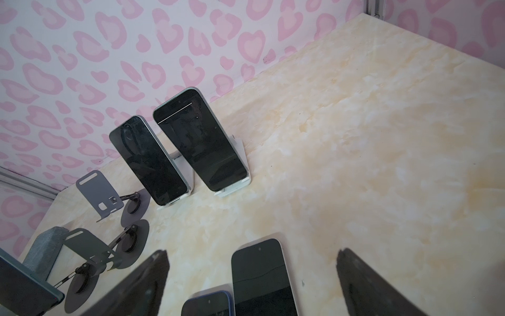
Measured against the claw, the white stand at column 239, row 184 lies left.
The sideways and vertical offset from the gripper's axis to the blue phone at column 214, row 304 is 4.4 cm left and 15.1 cm down.
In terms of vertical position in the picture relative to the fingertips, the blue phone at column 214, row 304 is further down.
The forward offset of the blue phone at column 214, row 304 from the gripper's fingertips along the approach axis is 5.4 cm.
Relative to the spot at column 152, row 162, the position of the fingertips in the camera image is lower.
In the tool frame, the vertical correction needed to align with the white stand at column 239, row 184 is 7.7 cm down.
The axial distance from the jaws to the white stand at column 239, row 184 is 17.9 cm.
